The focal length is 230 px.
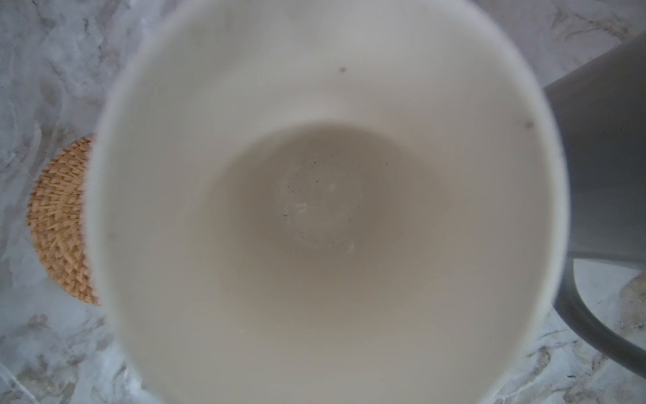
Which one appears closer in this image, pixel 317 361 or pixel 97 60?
pixel 317 361

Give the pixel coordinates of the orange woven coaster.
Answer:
(63,224)

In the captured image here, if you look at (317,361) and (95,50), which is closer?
(317,361)

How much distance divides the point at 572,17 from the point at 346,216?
0.661ft

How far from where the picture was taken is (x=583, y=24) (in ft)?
0.510

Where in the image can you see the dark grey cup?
(608,167)

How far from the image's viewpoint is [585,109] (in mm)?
74

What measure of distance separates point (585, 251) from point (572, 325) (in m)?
0.045

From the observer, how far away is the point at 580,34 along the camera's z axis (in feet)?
0.510

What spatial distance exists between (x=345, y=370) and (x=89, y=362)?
0.201 m

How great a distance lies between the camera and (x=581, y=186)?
7.5cm

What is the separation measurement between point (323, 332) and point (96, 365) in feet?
0.618

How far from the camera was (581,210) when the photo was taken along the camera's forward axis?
0.078m

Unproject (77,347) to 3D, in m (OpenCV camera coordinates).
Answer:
(-0.166, 0.086, 0.155)

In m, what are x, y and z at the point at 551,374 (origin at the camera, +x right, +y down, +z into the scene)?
(0.164, 0.105, 0.158)

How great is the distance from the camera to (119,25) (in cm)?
15.2

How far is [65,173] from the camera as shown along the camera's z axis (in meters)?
0.148

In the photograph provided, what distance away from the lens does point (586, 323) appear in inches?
4.27
